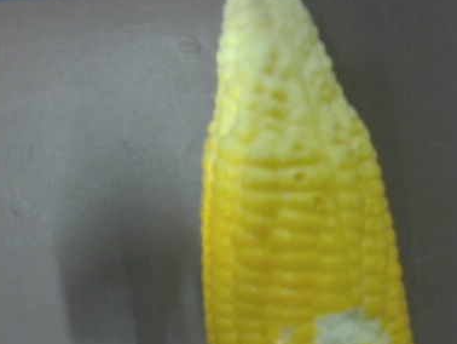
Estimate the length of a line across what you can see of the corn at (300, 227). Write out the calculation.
Actual size ~ 4.1 cm
Edges: (204, 238), (390, 218)
Apparent size = sqrt((390 - 204)**2 + (238 - 218)**2) = 187 px
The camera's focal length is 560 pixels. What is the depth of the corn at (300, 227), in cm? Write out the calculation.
Distance = focal length * actual size / apparent size = 560 * 4.1 / 187 = 12.3 cm
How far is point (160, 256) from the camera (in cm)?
14.5
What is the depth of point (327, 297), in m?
0.117
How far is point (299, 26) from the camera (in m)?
0.116
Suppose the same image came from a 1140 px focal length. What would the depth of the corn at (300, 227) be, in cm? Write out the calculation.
Distance = focal length * actual size / apparent size = 1140 * 4.1 / 187 = 25.0 cm
